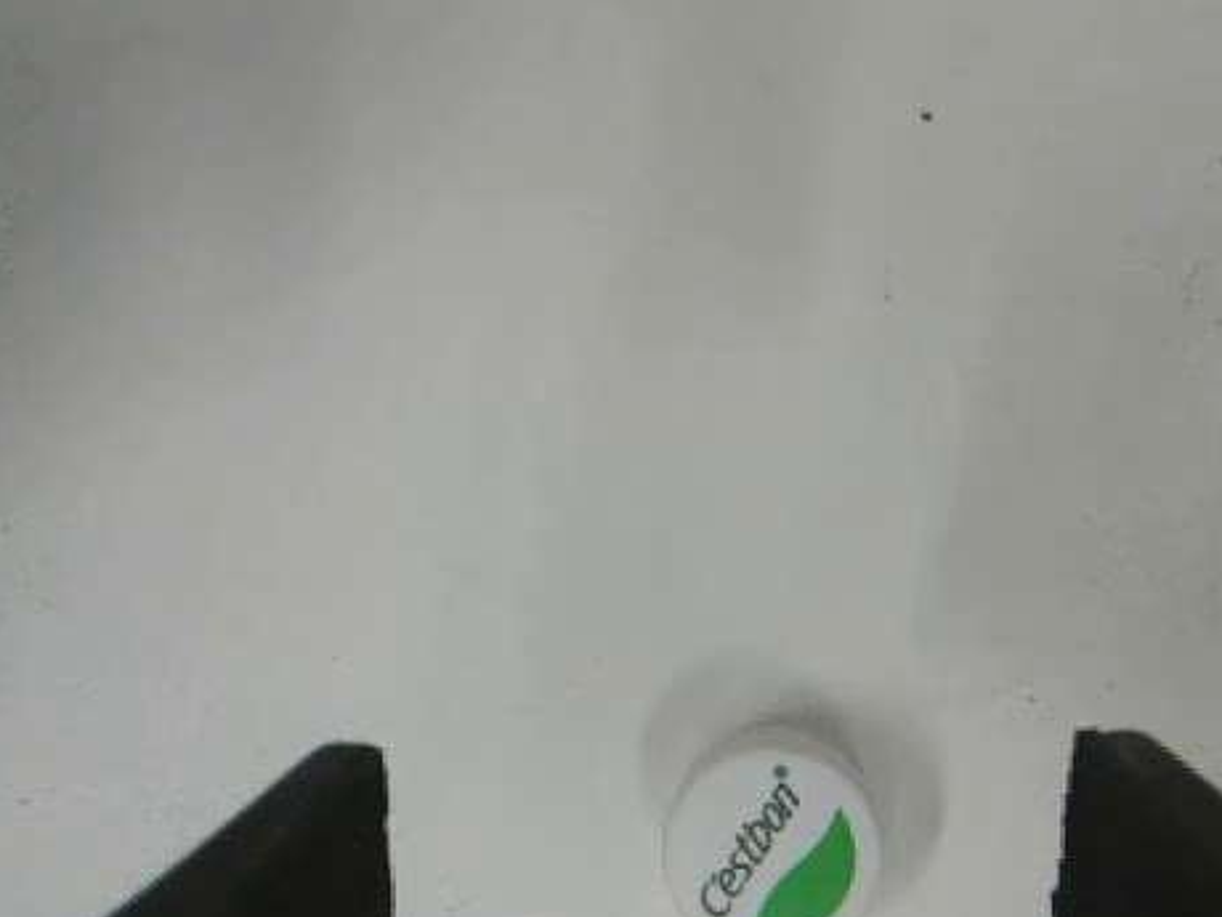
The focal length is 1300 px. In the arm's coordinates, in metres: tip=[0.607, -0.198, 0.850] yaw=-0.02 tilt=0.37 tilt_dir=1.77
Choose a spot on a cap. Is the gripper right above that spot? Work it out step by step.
Cap: pixel (721, 867)
Where the gripper would land: (756, 720)
Offset right in the picture ≈ -0.005 m
Offset up in the picture ≈ -0.019 m
Picture right, in the arm's axes = (cos(yaw), sin(yaw)) = (cos(-0.02), sin(-0.02)) = (1.000, -0.020)
Picture up, in the arm's axes = (-sin(yaw), cos(yaw)) = (0.020, 1.000)
Move = offset right × picture right + offset up × picture up = -0.005 × (1.000, -0.020) + (-0.019) × (0.020, 1.000) = (-0.005, -0.019) m
New position = tip + move = (0.607, -0.198) + (-0.005, -0.019) = (0.602, -0.217) m
Distance to move = √((-0.005)² + (-0.019)²) = 0.01965 m
Lined up (within 0.02 m)? 0.01965 < 0.02, so yes
